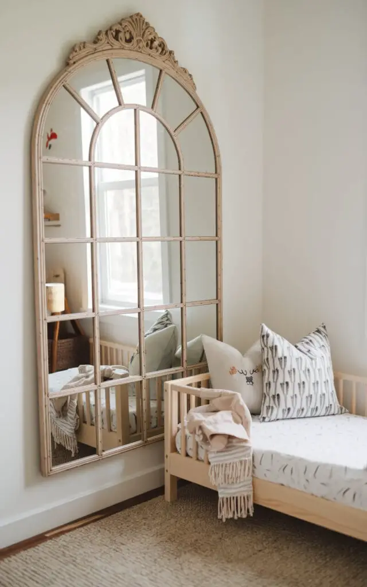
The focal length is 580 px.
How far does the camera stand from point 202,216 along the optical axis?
299 cm

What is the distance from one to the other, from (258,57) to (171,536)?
2526 mm

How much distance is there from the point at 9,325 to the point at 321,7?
7.32ft

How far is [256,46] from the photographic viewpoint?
324cm

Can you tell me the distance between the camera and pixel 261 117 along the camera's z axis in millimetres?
3312

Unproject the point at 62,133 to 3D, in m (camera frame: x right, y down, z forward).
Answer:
(-0.50, -0.65, 2.38)

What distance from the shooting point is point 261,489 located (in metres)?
2.38

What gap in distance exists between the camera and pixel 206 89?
300cm

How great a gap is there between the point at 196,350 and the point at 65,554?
3.80 ft

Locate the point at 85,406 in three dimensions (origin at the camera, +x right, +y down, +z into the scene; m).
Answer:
(-0.43, 0.49, 2.53)

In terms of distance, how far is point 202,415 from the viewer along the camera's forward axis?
2.52 metres

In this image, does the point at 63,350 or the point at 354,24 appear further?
the point at 354,24

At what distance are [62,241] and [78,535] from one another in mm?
1235

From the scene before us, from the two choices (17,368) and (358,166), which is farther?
(358,166)

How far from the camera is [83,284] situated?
2490 millimetres

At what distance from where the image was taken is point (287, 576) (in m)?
2.13

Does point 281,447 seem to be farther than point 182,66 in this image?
No

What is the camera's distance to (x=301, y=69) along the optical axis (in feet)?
10.2

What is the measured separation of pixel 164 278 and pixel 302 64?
1.39 meters

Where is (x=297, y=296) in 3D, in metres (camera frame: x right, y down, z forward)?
(0.63, 0.02, 3.21)

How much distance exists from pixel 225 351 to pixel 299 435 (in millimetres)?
557
